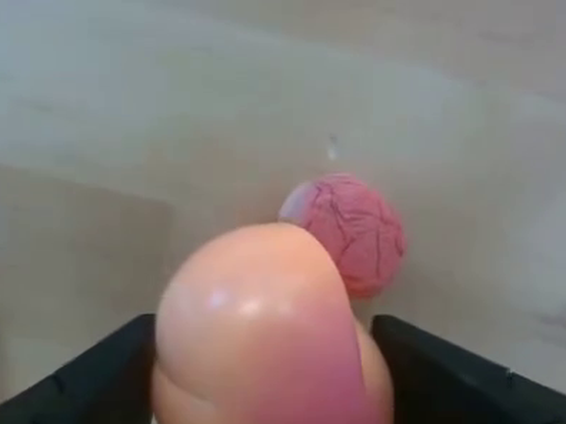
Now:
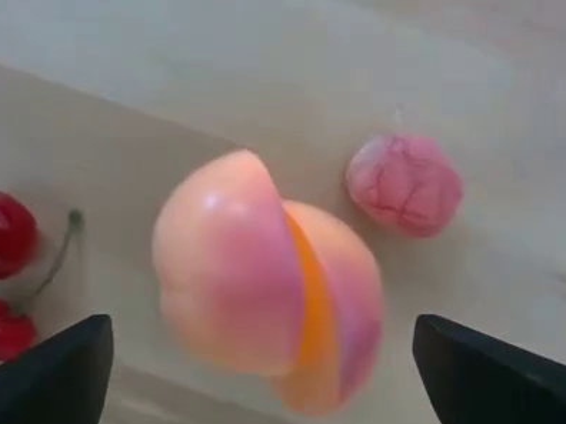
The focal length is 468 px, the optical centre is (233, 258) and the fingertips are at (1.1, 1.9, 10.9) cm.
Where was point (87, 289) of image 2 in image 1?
[6, 370]
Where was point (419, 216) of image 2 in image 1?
[355, 278]
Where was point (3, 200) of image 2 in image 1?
out of view
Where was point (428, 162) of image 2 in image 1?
[360, 213]
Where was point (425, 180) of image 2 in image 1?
[358, 235]
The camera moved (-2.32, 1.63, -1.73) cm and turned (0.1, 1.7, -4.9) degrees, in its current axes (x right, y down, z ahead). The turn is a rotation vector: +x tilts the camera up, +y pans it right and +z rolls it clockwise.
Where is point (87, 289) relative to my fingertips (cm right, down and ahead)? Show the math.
Match in image 1: (6, 370)
Lens distortion: small
Corrected for the turn = (6, 370) rotated by (-0.1, -1.7, 4.9) degrees = (-20, 352)
Disparity in x = -20 - 87 = -107 px
Pixels from centre = -20 - 233 = -253 px
Depth = (focal length * move right - pixels from centre * move ahead) / disparity = (468 * (-2.32) - (-253) * (-1.73)) / (-107) = (-1085.76 - 437.69) / (-107) = -1523.45 / (-107) = 14.2 cm
Right of the camera = (x - centre x) * depth / focal length = (87 - 233) * 14.2 / 468 = -4.4 cm
Down from the camera = (y - centre y) * depth / focal length = (289 - 258) * 14.2 / 468 = 0.9 cm
Offset = (right, down, depth) - fingertips = (-4.4, 0.9, 14.2) - (1.1, 1.9, 10.9) = (-5.5, -1.0, 3.3) cm
Between the fingers? no
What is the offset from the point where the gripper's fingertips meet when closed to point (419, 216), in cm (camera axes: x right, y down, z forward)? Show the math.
Match in image 1: (355, 278)
Lens distortion: small
Corrected for the turn = (355, 278) rotated by (-0.1, -1.7, 4.9) degrees = (338, 288)
Disparity in x = 338 - 419 = -81 px
Pixels from centre = 338 - 233 = 105 px
Depth = (focal length * move right - pixels from centre * move ahead) / disparity = (468 * (-2.32) - 105 * (-1.73)) / (-81) = (-1085.76 - (-181.65)) / (-81) = -904.11 / (-81) = 11.2 cm
Right of the camera = (x - centre x) * depth / focal length = (419 - 233) * 11.2 / 468 = 4.5 cm
Down from the camera = (y - centre y) * depth / focal length = (216 - 258) * 11.2 / 468 = -1.0 cm
Offset = (right, down, depth) - fingertips = (4.5, -1.0, 11.2) - (1.1, 1.9, 10.9) = (3.4, -2.9, 0.3) cm
Between the fingers? no
